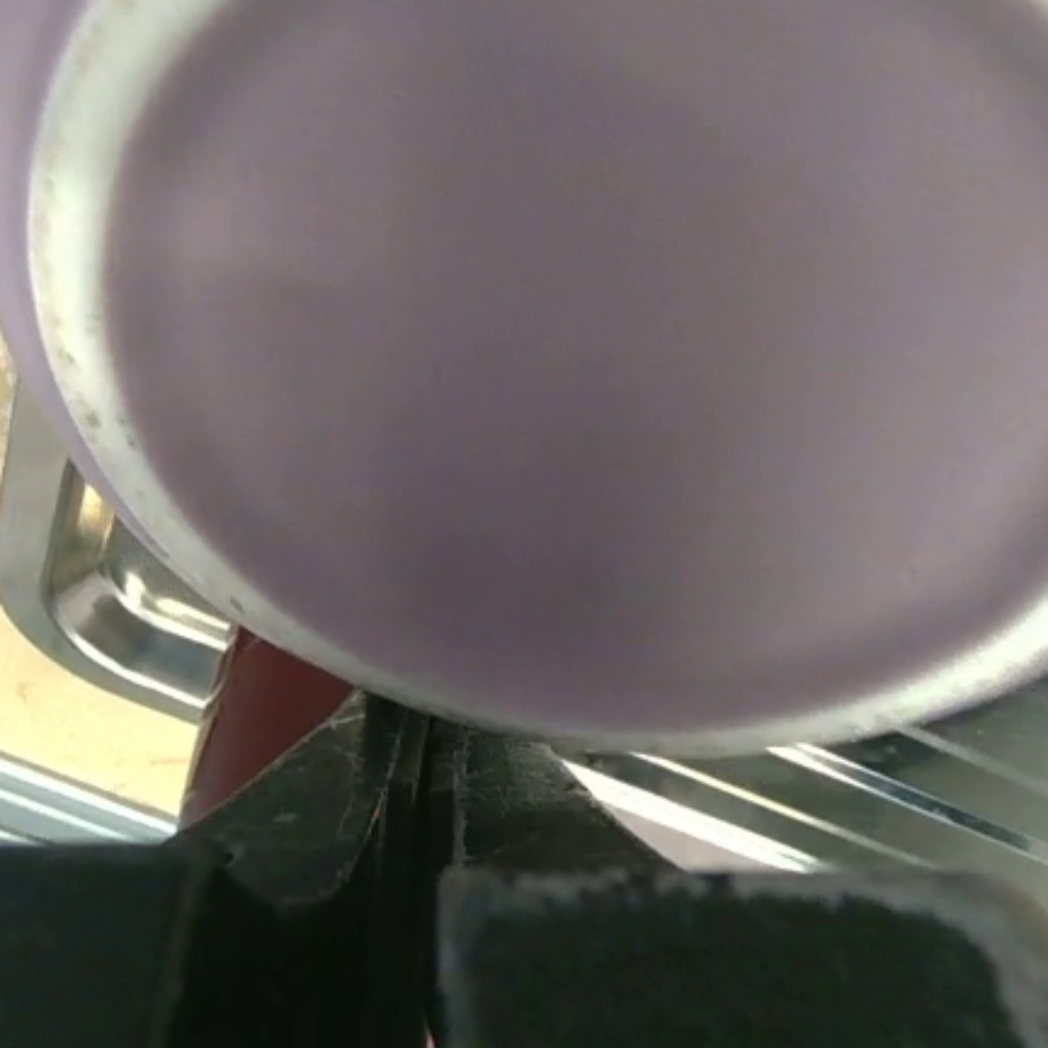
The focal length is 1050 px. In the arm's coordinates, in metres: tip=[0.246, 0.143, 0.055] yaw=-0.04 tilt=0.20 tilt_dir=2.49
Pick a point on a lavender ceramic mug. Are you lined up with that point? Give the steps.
Lavender ceramic mug: pixel (678, 275)
Where the gripper would land: (496, 439)
Offset right in the image: about 0.024 m
Offset up in the image: about 0.080 m
Image right, in the arm's axes = (cos(yaw), sin(yaw)) = (cos(-0.04), sin(-0.04)) = (0.999, -0.040)
Image up, in the arm's axes = (-sin(yaw), cos(yaw)) = (0.040, 0.999)
Move = offset right * image right + offset up * image up = 0.024 * (0.999, -0.040) + 0.080 * (0.040, 0.999) = (0.027, 0.079) m
Target = tip + move = (0.246, 0.143) + (0.027, 0.079) = (0.273, 0.222) m
Length of the move = sqrt(0.027^2 + 0.079^2) = 0.083 m
Lined up (within 0.02 m)? 0.083 >= 0.02, so no
